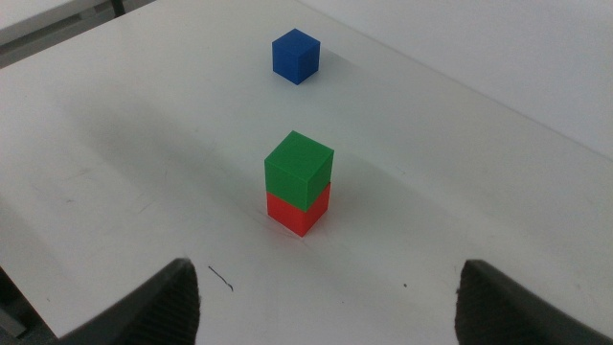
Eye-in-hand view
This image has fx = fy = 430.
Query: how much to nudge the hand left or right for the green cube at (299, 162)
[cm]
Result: My estimate is 1.3 cm left.
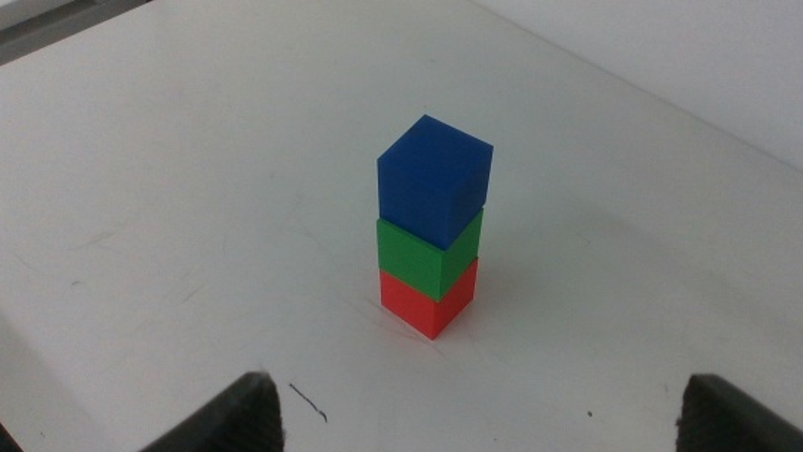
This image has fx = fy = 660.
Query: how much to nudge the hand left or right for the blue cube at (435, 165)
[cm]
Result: My estimate is 1.3 cm left.
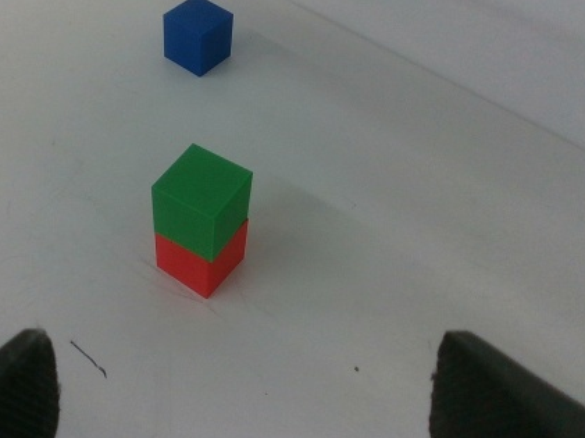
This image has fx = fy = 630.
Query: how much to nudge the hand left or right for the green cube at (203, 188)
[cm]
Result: My estimate is 1.3 cm left.
